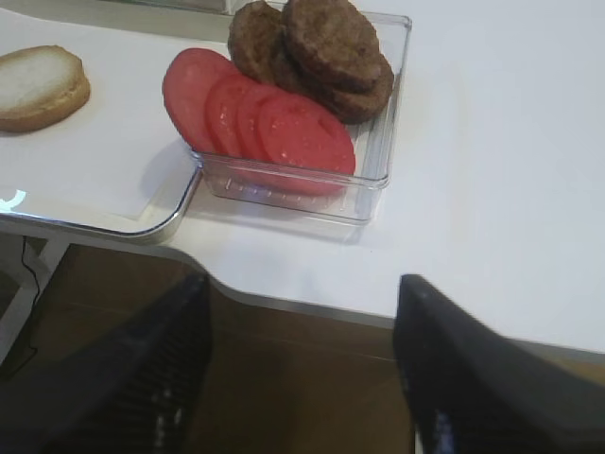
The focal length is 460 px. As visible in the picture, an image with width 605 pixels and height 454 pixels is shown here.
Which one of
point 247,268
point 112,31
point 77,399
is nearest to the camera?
point 77,399

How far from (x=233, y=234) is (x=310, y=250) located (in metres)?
0.056

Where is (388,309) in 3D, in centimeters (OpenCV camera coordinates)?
(5.3, 6.1, 29.1)

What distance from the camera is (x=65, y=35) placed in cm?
46.4

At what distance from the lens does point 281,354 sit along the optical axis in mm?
1140

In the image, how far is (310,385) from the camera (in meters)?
1.096

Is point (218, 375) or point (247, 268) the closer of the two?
point (247, 268)

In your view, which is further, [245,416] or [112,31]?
[245,416]

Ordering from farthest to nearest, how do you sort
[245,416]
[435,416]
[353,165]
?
[245,416] → [353,165] → [435,416]

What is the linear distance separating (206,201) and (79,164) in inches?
4.25

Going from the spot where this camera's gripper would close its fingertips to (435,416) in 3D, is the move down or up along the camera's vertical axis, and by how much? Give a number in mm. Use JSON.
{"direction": "down", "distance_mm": 18}

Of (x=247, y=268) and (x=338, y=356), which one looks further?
(x=338, y=356)

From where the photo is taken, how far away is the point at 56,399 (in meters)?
0.062

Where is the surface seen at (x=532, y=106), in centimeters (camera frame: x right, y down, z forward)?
(19.8, -9.2, 40.5)

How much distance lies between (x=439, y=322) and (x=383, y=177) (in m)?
0.196

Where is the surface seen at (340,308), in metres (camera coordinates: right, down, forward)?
(0.023, 0.061, 0.293)

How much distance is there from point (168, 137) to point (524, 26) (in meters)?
0.374

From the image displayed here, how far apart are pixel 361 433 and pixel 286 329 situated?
294 mm

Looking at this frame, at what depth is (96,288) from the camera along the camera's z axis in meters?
1.235

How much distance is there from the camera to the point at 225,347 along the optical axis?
45.31 inches

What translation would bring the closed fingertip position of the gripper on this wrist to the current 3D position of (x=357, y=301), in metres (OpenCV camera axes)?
(0.034, 0.031, 0.172)

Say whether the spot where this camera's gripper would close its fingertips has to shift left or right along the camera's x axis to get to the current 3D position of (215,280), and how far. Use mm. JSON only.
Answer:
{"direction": "left", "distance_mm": 60}

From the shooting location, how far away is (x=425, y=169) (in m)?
0.361

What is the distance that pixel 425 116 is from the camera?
39.8cm

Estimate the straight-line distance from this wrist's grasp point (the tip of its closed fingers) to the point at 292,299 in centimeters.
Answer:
17.6

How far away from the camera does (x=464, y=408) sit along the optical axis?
88 millimetres

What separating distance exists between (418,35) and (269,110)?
8.92 inches
